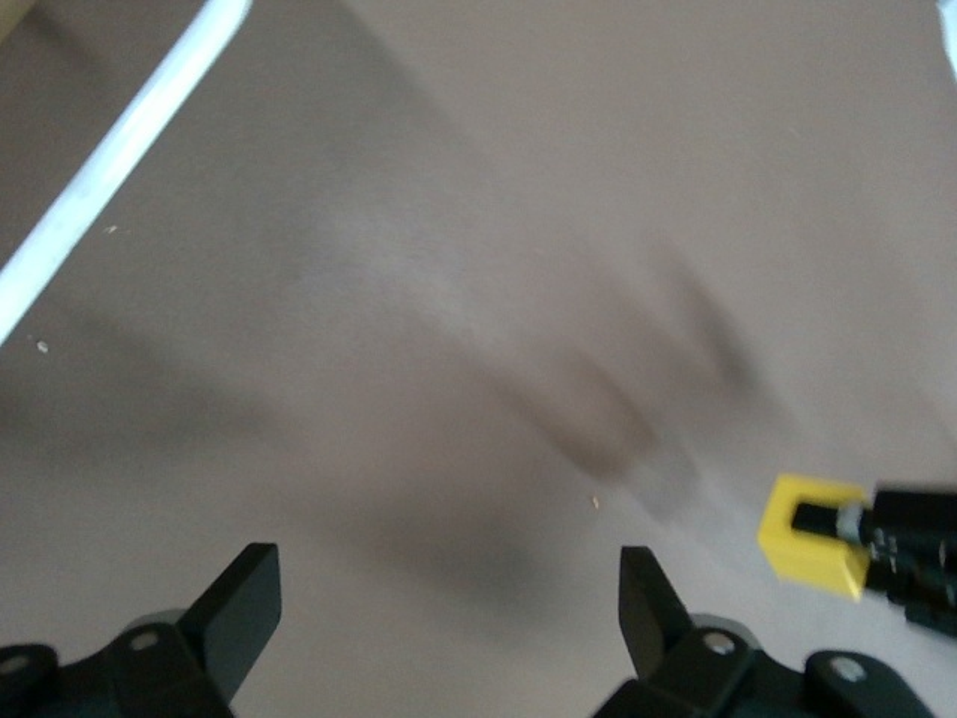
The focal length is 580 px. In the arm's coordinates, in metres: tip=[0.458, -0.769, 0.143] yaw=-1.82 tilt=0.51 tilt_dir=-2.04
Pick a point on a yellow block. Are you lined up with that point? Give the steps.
Yellow block: at (823, 561)
Going straight down, the gripper lands at: (323, 444)
Gap right in the image ≈ 0.225 m
Gap up in the image ≈ -0.070 m
Image right, in the arm's axes = (cos(yaw), sin(yaw)) = (cos(-1.82), sin(-1.82)) = (-0.247, -0.969)
Image up, in the arm's axes = (-sin(yaw), cos(yaw)) = (0.969, -0.247)
Move = gap right × image right + gap up × image up = 0.225 × (-0.247, -0.969) + (-0.070) × (0.969, -0.247) = (-0.123, -0.201) m
New position = tip + move = (0.458, -0.769) + (-0.123, -0.201) = (0.335, -0.970) m
Length of the move = √((-0.123)² + (-0.201)²) = 0.236 m
Lined up (within 0.02 m)? 0.236 ≥ 0.02, so no
